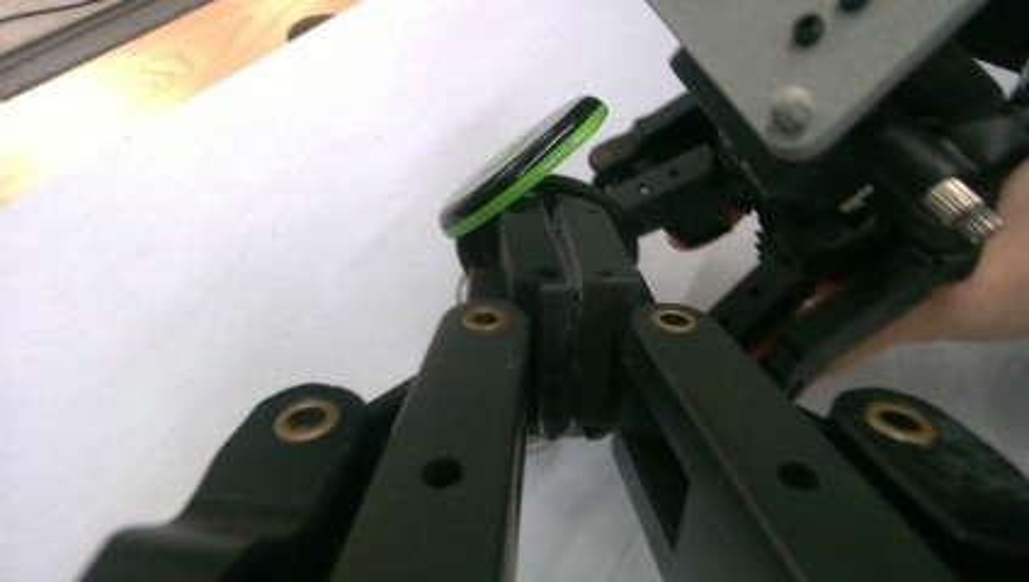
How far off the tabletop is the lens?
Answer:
Approximately 19.5 cm
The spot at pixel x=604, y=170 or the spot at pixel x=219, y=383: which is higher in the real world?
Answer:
The spot at pixel x=604, y=170
